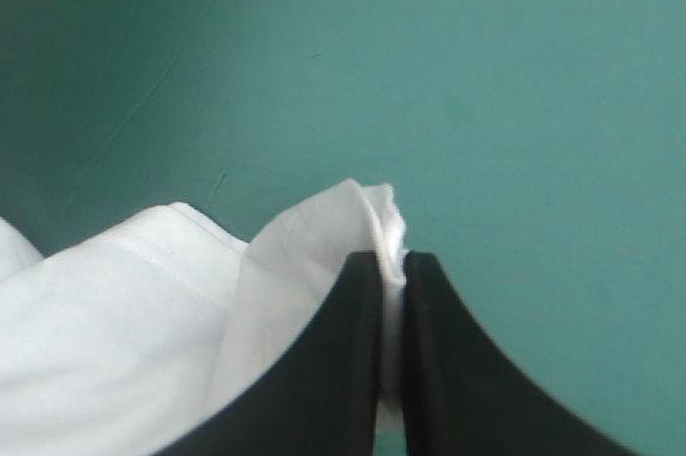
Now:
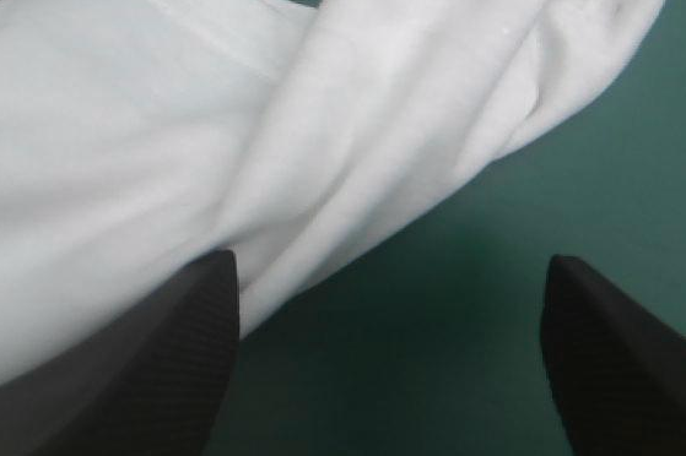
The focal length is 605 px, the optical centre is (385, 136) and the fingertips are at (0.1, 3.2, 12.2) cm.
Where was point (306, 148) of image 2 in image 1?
[247, 367]
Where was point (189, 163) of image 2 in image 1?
[173, 392]
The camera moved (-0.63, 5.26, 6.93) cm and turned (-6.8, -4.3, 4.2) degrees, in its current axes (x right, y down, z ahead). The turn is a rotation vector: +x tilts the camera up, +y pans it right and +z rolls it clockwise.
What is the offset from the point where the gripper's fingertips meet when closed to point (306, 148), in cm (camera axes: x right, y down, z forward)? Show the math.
Same point in image 1: (247, 367)
Lens distortion: small
Corrected for the turn = (247, 367) rotated by (6.8, 4.3, -4.2) degrees = (312, 293)
Shift in y = 293 - 148 = 145 px
Pixels from centre = 293 - 136 = 157 px
Depth = (focal length * move down - pixels from centre * move ahead) / shift = (605 * 5.26 - 157 * 6.93) / 145 = (3182.3 - 1088.01) / 145 = 2094.29 / 145 = 14.4 cm
Right of the camera = (x - centre x) * depth / focal length = (306 - 385) * 14.4 / 605 = -1.9 cm
Down from the camera = (y - centre y) * depth / focal length = (148 - 136) * 14.4 / 605 = 0.3 cm
From the fingertips = (right, down, depth) - fingertips = (-1.9, 0.3, 14.4) - (0.1, 3.2, 12.2) = (-2.0, -2.9, 2.2) cm
If I closed now, would that point be between the fingertips? no
